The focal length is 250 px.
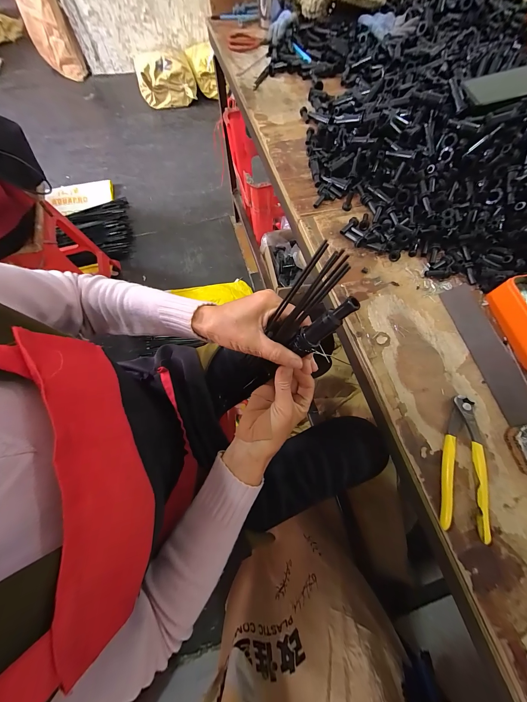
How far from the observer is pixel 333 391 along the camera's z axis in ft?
3.484

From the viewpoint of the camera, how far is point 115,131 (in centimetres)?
162.9

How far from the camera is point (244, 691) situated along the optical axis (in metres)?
0.437

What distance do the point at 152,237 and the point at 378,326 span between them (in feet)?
4.683

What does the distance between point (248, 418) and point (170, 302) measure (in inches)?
6.72

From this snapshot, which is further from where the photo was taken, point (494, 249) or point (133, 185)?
point (133, 185)

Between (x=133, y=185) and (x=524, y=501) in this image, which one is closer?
(x=524, y=501)

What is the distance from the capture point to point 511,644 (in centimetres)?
25.6

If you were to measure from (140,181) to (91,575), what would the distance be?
190.8cm

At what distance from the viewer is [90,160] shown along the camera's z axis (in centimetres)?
152.0

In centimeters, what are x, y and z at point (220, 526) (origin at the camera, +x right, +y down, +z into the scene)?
(-4.9, 20.2, 29.3)

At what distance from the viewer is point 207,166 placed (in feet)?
5.080

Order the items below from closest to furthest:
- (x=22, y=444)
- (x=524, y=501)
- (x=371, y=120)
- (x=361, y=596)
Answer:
(x=22, y=444), (x=524, y=501), (x=371, y=120), (x=361, y=596)

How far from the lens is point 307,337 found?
0.800ft

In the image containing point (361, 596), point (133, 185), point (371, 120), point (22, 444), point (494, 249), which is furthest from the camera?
point (133, 185)

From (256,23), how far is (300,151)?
602 millimetres

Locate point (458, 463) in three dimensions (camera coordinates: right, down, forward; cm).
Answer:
(25.4, 14.6, 32.0)

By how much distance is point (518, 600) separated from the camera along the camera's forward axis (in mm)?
268

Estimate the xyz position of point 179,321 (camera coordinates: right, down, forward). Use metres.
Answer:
(-0.098, -0.036, 0.294)

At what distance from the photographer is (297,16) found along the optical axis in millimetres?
676

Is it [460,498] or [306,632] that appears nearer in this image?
[460,498]

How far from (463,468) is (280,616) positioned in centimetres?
53.8

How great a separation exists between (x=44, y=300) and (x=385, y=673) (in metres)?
0.754
